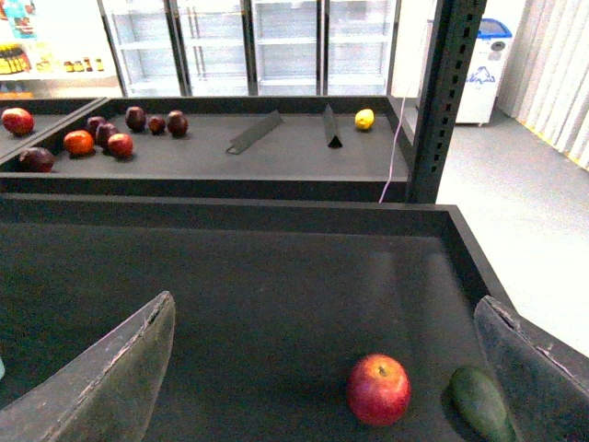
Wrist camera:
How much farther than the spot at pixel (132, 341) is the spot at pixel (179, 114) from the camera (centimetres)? About 124.1 centimetres.
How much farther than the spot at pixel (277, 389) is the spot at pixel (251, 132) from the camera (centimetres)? About 79.3 centimetres.
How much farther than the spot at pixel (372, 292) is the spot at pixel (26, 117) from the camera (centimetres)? About 72.3 centimetres.
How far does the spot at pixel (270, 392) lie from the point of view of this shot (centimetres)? 50.6 centimetres or so.
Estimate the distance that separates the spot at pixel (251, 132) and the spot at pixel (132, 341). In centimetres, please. Approximately 128.2 centimetres.
